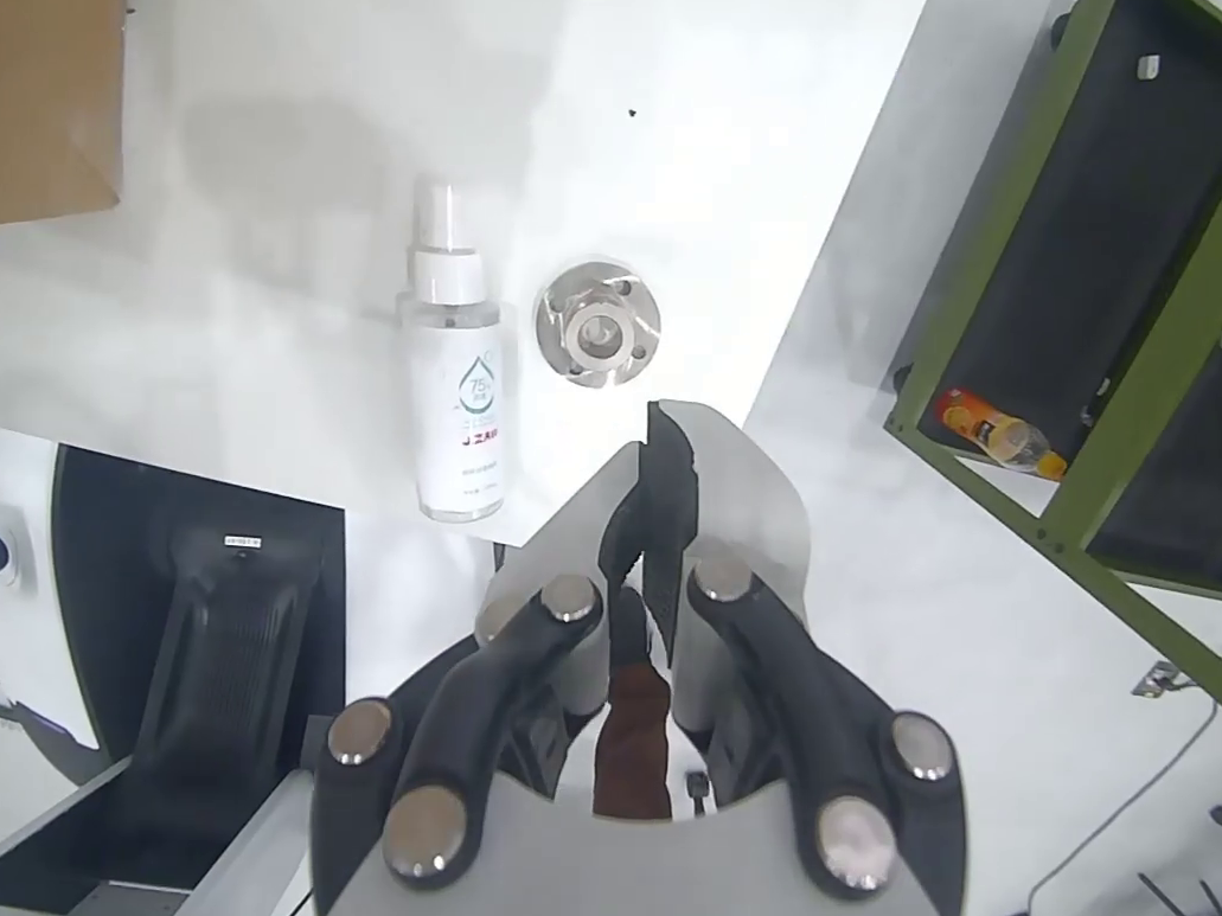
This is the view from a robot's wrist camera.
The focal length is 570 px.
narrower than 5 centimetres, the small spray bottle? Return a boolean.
true
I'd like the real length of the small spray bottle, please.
14 centimetres
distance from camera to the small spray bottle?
23 centimetres
